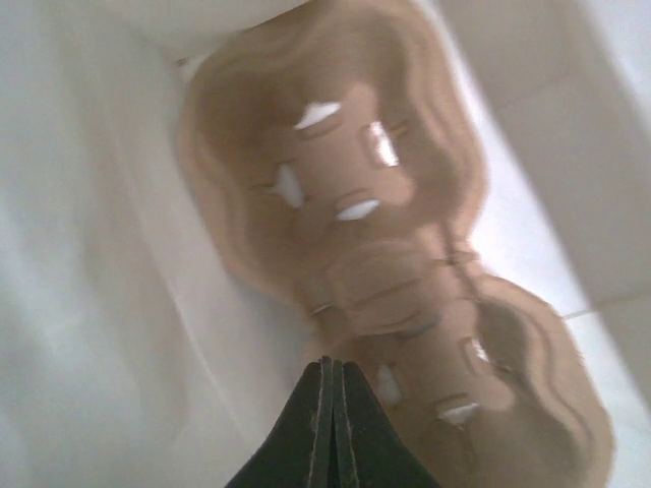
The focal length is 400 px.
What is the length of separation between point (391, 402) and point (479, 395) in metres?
0.03

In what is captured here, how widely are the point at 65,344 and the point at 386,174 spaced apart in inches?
5.72

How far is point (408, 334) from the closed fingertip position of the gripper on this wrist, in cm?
6.5

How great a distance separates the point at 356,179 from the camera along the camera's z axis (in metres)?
0.16

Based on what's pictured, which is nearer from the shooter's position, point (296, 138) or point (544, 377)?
point (544, 377)

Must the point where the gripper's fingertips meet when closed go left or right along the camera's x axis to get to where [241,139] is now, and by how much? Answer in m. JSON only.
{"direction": "left", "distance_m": 0.036}

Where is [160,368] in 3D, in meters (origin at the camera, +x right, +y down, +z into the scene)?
(-0.070, 0.054, 0.173)

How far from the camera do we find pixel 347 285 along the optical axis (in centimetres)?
15.6

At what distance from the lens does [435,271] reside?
6.00 inches

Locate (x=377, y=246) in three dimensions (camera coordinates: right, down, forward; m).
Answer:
(0.022, 0.000, 0.154)

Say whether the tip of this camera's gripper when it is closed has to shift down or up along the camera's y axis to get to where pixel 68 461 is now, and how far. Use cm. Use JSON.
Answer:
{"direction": "down", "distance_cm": 5.0}

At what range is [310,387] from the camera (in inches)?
3.10

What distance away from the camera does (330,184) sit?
0.17 metres

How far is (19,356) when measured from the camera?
0.492 ft

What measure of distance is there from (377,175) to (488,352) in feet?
0.27

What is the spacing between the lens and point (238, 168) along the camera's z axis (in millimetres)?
165

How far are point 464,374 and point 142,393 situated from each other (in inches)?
5.20

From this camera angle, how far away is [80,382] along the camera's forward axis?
0.16 m

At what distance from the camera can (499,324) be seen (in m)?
0.15

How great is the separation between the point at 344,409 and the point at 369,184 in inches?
4.22

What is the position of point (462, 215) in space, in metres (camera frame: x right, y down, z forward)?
(0.055, -0.012, 0.156)

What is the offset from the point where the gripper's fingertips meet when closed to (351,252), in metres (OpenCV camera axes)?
(0.009, -0.030, 0.061)

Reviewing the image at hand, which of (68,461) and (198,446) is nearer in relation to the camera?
(68,461)

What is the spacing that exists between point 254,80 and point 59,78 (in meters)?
0.09
